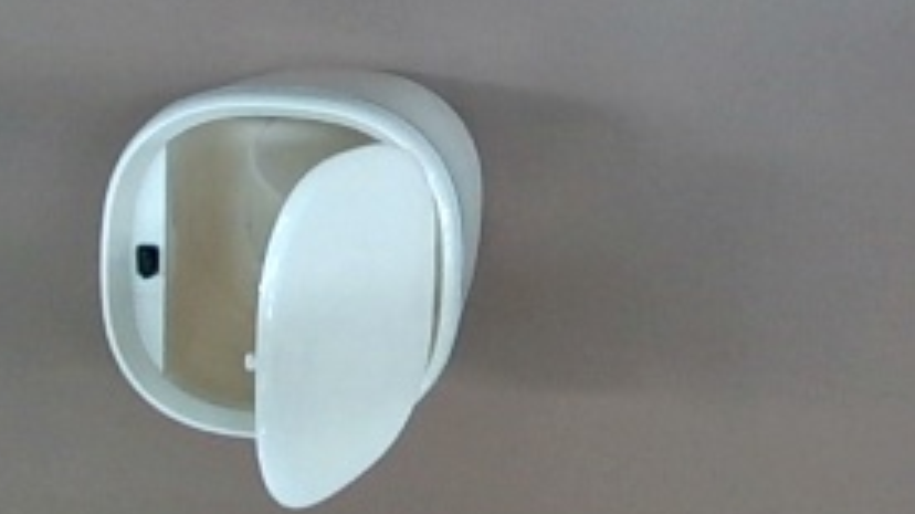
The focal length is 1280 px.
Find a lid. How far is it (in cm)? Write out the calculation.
Pixel: (346, 310)
Opposite edges: (334, 491), (356, 150)
Size in pixels = √((356 − 334)² + (491 − 150)²) = 342 px
Physical size ≈ 11.8 cm
Distance from the camera = focal length × physical size ÷ size in pixels = 1280 × 11.8 ÷ 342 = 44.2 cm
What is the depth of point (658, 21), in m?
0.604
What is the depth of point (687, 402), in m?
0.629
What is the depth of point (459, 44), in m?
0.604
